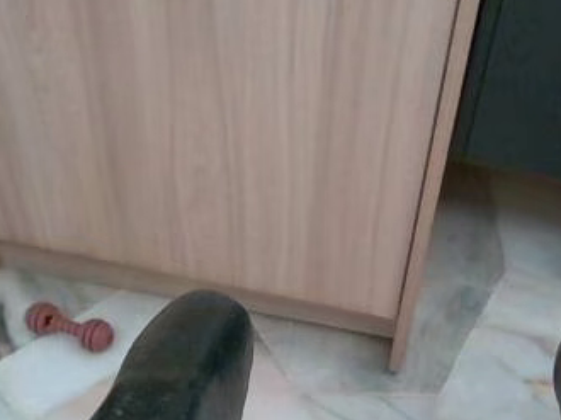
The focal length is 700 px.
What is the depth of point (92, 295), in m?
0.894
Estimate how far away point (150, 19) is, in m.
0.614
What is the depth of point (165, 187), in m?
0.734
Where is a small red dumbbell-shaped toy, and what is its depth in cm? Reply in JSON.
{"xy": [48, 318], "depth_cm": 83.5}
